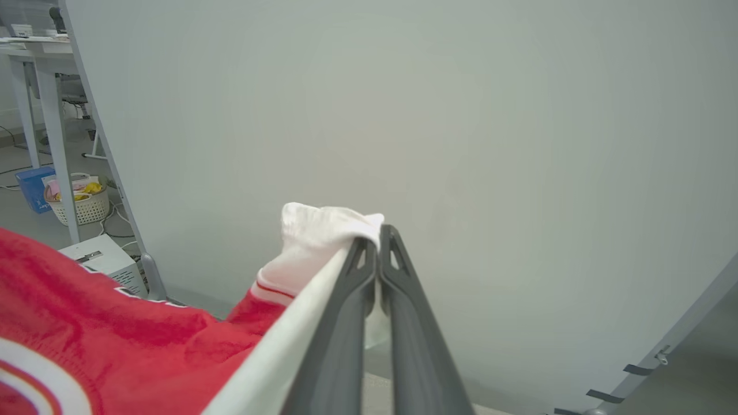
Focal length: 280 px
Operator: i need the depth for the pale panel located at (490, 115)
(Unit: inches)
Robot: 15 inches
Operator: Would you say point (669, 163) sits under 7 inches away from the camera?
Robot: no
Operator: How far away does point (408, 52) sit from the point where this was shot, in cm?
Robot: 37 centimetres
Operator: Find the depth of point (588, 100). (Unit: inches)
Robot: 13 inches
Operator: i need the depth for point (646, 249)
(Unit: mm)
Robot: 382 millimetres
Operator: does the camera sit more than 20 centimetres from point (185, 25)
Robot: yes
